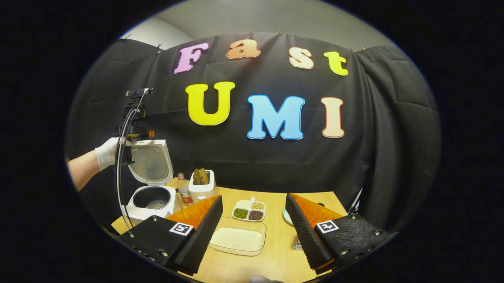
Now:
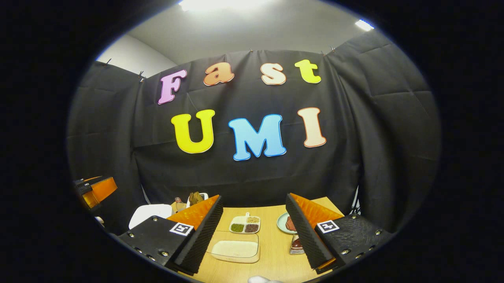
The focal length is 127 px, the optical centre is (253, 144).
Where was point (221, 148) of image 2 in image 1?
[236, 123]
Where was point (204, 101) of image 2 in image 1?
[225, 73]
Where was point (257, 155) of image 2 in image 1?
[273, 135]
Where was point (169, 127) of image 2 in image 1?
[183, 97]
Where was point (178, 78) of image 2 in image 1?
[198, 50]
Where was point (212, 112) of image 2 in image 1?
[232, 85]
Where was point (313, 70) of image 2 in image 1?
[341, 63]
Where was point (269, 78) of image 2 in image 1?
[296, 61]
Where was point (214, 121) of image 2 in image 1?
[232, 94]
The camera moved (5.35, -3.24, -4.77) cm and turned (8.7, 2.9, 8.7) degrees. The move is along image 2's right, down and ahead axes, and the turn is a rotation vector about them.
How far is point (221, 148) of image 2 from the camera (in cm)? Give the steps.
In image 1: (236, 123)
Lens distortion: small
Corrected for the turn = (236, 123) rotated by (-8.7, -2.9, -8.7) degrees = (228, 146)
Disparity in x = 228 − 221 = 7 px, too small to triangulate
Depth ≈ 79.2 cm
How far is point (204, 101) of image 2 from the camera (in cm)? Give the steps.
In image 1: (225, 73)
Lens distortion: too large to triangulate
Depth ≈ 77.5 cm
